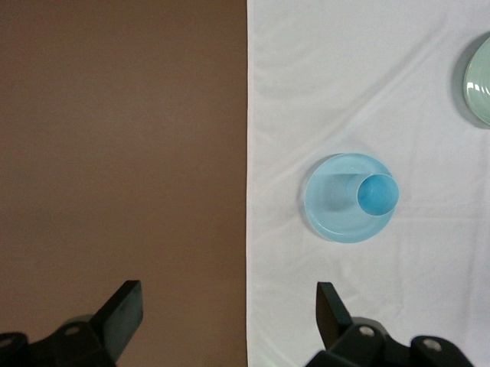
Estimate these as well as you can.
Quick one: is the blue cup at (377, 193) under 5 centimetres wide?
no
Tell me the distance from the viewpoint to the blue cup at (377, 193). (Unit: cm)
Looks like 57.6 centimetres.
